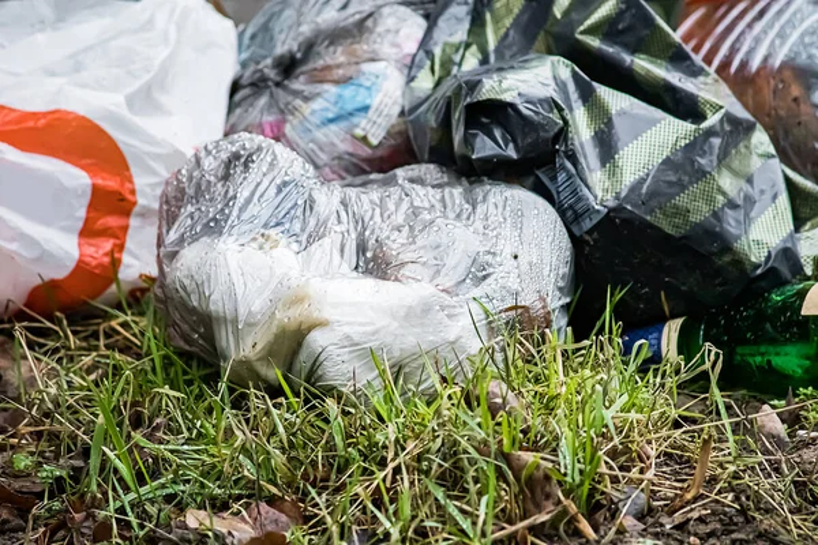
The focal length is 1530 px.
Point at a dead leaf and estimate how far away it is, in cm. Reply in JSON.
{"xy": [695, 477], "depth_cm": 87.0}
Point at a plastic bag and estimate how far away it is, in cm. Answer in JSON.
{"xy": [352, 265], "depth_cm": 102.1}
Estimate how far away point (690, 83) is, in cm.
112.2
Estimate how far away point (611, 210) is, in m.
1.053
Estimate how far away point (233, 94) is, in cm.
127.3
